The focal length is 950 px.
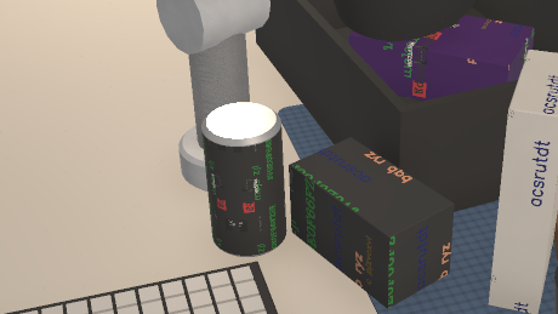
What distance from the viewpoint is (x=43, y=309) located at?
0.758 m

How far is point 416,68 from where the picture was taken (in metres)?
1.009

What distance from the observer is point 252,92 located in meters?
1.068

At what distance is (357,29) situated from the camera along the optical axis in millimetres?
1024

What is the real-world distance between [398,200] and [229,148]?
0.141m

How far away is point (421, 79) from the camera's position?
101.3 cm

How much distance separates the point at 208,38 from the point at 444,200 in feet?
0.800

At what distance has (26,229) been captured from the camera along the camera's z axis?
874mm

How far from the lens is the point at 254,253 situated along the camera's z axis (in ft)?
2.690

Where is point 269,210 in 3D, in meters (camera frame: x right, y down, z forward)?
(-0.008, 0.045, 0.802)

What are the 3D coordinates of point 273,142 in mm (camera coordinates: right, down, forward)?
(-4, -12, 772)

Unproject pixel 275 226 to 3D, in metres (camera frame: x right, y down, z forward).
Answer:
(-0.002, 0.059, 0.817)

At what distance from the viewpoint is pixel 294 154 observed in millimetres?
959

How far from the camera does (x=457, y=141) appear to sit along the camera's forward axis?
2.694ft
